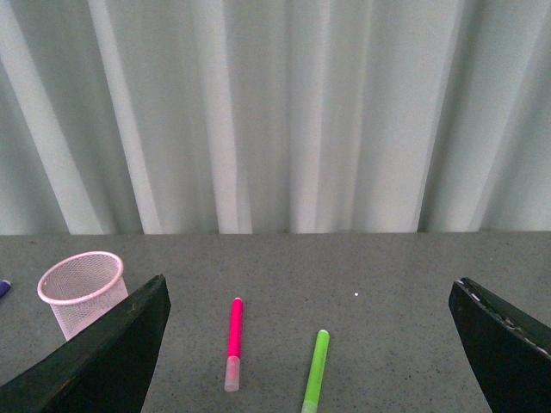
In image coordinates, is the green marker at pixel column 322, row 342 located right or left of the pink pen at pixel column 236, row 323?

Right

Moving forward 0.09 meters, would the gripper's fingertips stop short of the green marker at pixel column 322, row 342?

Yes

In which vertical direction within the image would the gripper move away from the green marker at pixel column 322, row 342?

Up

